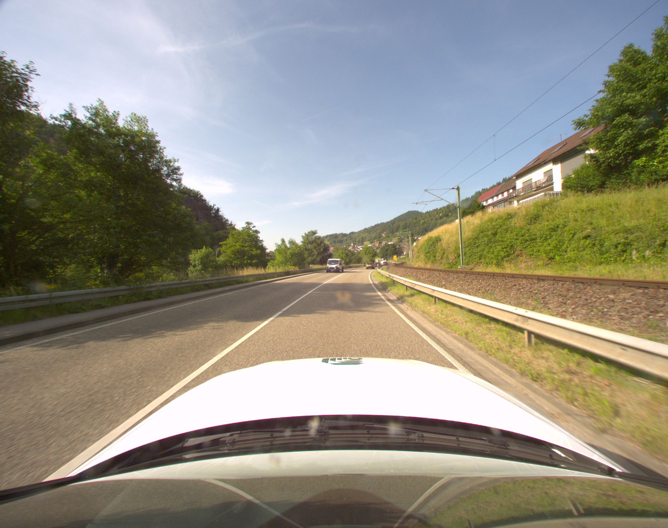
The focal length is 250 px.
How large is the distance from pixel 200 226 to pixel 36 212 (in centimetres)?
739

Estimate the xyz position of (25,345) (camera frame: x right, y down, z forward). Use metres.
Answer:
(-5.64, 1.47, 4.50)

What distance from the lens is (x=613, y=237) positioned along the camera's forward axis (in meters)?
13.5

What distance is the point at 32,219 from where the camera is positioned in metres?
9.50

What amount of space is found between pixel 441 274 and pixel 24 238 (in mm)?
19415

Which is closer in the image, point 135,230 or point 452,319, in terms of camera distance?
point 452,319

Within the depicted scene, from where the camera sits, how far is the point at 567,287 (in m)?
6.59

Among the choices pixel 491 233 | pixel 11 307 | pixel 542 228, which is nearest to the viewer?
pixel 11 307

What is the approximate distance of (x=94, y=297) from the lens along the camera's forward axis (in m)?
8.06

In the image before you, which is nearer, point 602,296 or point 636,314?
point 636,314

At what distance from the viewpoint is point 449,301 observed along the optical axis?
21.4 feet

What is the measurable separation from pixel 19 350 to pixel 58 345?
1.50 feet

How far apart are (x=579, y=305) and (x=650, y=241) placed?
36.1 ft

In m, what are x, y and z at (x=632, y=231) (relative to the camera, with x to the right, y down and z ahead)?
(14.76, -1.54, 12.54)

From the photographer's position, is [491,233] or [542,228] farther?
[491,233]

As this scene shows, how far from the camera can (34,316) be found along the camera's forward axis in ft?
21.0

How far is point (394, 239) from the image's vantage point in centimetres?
5766

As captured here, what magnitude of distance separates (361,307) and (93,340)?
6.84 m

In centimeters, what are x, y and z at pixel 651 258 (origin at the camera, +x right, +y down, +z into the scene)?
(1444, -19, 1153)

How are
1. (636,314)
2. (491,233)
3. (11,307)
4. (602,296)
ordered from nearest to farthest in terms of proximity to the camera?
(636,314)
(602,296)
(11,307)
(491,233)

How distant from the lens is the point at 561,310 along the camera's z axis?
5.82 m

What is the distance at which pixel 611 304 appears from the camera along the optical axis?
5.16 meters

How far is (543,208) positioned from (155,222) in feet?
90.2
